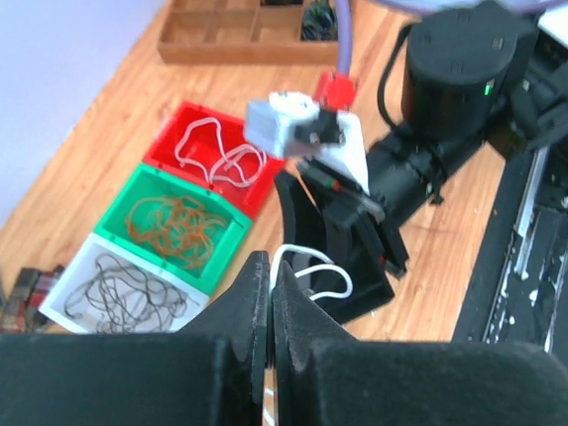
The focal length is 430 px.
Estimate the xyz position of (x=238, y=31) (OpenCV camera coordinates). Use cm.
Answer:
(-8.7, -34.3, 80.2)

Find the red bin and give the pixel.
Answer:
(170,133)

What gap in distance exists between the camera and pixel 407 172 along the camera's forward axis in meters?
0.29

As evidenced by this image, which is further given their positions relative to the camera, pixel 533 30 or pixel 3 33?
pixel 3 33

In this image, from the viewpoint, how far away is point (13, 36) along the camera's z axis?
0.61 metres

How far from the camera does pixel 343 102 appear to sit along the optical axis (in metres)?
0.23

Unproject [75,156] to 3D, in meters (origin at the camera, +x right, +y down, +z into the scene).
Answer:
(-0.367, -0.100, 0.739)

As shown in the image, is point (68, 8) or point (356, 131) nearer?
point (356, 131)

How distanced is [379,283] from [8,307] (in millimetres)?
583

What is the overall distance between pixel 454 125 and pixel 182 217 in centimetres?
45.7

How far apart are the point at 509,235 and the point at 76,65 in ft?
2.42

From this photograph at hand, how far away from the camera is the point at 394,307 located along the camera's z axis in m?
0.56

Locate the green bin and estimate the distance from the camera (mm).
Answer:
(236, 229), 593 mm

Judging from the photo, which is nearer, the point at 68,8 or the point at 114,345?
the point at 114,345

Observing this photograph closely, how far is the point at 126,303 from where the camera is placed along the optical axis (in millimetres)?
604

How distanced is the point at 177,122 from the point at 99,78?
254 mm

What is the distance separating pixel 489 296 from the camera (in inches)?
21.83

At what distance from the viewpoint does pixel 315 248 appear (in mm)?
314

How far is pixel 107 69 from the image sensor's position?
79.5cm
